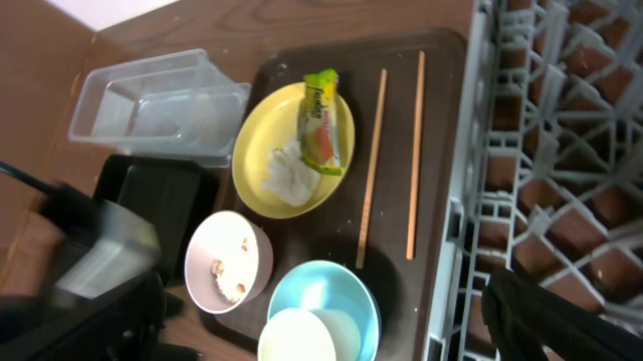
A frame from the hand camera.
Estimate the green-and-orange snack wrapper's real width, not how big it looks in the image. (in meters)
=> Approx. 0.050 metres
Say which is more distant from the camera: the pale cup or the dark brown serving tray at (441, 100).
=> The dark brown serving tray
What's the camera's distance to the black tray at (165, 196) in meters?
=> Approx. 0.544 metres
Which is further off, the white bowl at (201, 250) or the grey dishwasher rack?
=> The white bowl
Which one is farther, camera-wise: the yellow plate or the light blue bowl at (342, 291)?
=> The yellow plate
